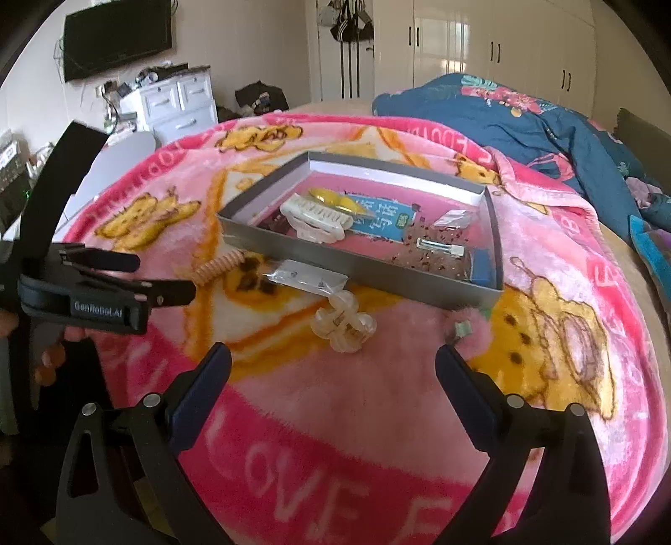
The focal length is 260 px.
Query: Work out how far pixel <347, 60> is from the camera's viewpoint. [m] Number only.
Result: 2.390
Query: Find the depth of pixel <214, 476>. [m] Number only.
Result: 0.123
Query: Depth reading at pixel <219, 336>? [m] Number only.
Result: 0.197
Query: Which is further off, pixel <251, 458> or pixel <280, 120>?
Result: pixel <280, 120>
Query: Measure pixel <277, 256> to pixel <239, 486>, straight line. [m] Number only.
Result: 0.215
